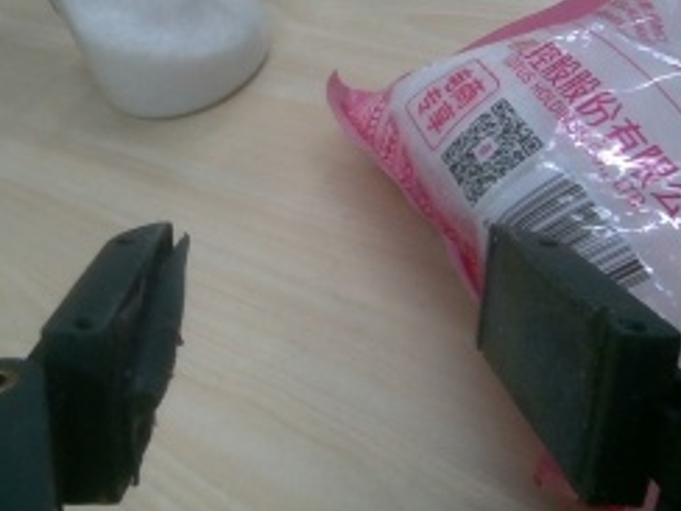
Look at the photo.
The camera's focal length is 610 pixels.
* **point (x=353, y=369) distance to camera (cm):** 17
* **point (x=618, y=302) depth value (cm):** 8
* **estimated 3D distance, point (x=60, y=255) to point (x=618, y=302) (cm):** 19
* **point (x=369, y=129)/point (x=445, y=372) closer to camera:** point (x=445, y=372)
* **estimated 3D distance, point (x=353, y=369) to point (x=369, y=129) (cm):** 8
